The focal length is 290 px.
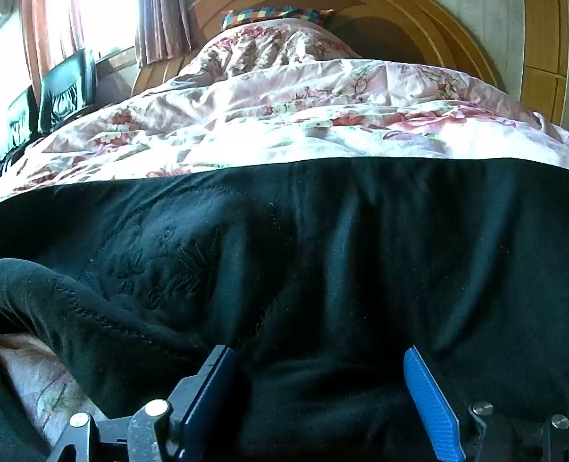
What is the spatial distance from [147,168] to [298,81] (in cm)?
29.4

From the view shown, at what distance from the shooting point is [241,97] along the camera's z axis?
1.481ft

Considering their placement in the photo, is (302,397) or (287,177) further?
(287,177)

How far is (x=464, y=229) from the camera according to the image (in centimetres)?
12.4

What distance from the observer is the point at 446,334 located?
3.79 inches

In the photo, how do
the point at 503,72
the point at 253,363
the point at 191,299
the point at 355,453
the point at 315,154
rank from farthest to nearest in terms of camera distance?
the point at 503,72 > the point at 315,154 > the point at 191,299 > the point at 253,363 > the point at 355,453

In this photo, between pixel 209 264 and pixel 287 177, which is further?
pixel 287 177

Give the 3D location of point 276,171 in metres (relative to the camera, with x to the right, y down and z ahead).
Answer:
(-0.005, -0.036, 0.176)

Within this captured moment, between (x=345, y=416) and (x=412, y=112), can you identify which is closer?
(x=345, y=416)

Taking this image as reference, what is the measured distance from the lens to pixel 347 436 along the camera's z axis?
0.07 meters

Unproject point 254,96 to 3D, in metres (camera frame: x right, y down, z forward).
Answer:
(-0.055, -0.225, 0.450)

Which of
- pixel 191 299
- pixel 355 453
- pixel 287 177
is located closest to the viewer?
pixel 355 453

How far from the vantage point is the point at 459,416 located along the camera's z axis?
5.2 centimetres

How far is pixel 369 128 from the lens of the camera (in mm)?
254

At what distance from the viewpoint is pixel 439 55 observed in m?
1.24

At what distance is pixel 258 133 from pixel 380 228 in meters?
0.19

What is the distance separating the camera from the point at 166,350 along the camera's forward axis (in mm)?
105

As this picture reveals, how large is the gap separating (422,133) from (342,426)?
248mm

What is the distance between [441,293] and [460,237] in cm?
3.3

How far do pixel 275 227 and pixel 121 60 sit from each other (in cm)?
205.8

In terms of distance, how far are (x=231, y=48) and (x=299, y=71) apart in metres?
0.82

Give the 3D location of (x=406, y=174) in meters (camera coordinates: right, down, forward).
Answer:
(0.068, -0.034, 0.154)

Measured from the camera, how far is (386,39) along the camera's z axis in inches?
49.31
